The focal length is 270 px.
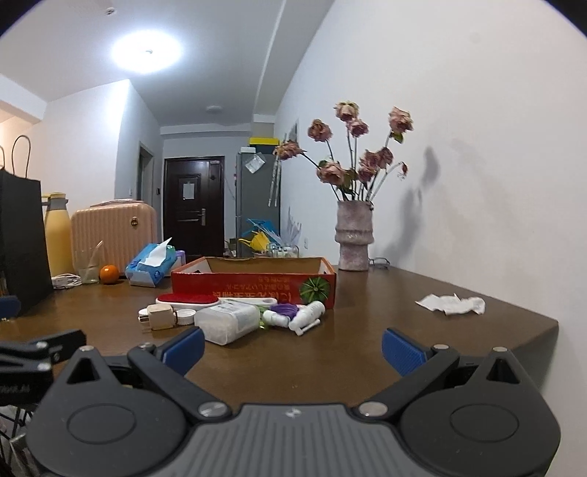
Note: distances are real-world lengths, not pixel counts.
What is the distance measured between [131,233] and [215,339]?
0.586m

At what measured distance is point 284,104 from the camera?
298.6 centimetres

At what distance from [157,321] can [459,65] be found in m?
0.998

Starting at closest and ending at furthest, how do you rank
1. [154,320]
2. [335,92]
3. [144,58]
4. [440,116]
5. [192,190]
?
[154,320]
[440,116]
[335,92]
[144,58]
[192,190]

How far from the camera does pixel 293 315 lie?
17.52 inches

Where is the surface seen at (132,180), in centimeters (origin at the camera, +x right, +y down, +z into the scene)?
(-218.7, -114.7, 309.8)

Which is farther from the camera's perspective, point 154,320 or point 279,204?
point 279,204

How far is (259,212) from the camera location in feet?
11.154

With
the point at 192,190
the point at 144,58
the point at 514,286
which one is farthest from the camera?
the point at 192,190

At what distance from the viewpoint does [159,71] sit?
2284 millimetres

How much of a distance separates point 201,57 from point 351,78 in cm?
199.9

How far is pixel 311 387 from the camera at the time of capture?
0.886 feet

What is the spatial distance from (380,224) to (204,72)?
9.506 ft

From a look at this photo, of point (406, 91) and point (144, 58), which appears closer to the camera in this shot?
point (406, 91)

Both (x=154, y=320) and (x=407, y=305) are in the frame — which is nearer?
(x=154, y=320)

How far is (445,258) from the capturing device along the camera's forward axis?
0.746 m

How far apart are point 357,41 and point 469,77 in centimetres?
89.8

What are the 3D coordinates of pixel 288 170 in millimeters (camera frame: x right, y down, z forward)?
(-69, -1050, 2906)

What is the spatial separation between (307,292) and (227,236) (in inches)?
187.38

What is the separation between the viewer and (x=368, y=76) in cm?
105.8

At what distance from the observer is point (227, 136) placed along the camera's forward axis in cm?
472.2

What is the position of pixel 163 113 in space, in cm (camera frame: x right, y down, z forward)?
(-214.6, -247.9, 360.0)

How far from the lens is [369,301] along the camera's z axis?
1.869 ft
